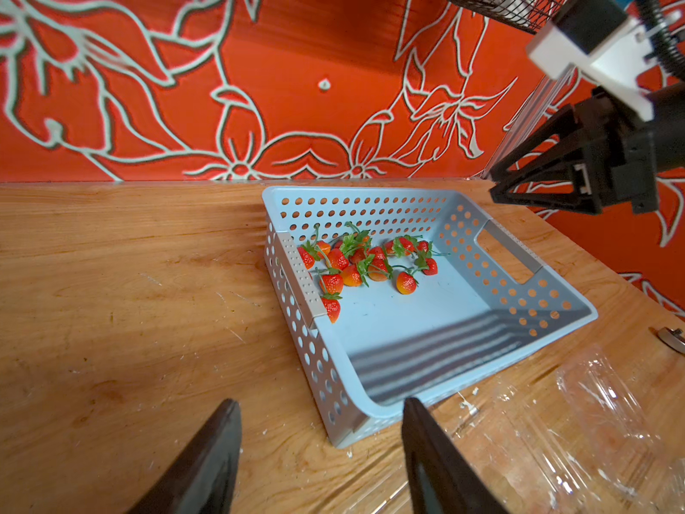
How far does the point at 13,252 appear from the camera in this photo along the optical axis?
8.99 inches

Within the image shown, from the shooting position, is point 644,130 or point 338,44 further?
point 338,44

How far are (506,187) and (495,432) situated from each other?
21.1 centimetres

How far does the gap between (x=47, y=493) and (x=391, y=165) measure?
1.959 ft

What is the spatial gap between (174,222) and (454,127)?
22.62 inches

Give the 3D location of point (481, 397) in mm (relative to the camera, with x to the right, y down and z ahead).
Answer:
(132, 125, 291)

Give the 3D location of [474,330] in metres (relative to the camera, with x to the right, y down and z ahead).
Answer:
(0.152, 0.080, 0.352)

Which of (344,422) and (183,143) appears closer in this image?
(344,422)

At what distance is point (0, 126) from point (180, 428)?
0.341 meters

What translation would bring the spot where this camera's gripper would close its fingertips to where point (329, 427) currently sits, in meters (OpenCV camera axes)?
(-0.003, 0.067, 0.115)

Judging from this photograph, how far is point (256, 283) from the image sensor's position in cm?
29.3

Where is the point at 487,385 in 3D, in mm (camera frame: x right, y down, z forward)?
(143, 119, 304)

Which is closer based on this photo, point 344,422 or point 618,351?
point 344,422

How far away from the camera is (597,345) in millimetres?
413

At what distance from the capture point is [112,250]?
26.3 cm

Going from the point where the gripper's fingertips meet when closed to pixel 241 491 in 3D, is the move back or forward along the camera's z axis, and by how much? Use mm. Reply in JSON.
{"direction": "forward", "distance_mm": 82}

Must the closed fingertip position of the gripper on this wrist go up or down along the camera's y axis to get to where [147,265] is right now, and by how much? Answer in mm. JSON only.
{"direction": "up", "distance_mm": 40}

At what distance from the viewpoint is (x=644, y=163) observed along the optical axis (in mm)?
221

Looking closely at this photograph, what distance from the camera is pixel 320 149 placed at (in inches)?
18.98

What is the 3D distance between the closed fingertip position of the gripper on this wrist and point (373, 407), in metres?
0.079

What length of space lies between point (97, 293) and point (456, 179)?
72.7 centimetres

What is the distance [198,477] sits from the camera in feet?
0.211

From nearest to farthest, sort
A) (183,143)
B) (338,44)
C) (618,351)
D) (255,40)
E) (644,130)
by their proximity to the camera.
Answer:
(644,130) → (255,40) → (183,143) → (338,44) → (618,351)

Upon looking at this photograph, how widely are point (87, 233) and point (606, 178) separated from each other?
0.462 m

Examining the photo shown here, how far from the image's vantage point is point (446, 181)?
0.690m

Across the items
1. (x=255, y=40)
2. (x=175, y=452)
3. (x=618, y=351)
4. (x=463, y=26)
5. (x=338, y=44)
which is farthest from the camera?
(x=463, y=26)

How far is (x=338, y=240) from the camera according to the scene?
36.1 cm
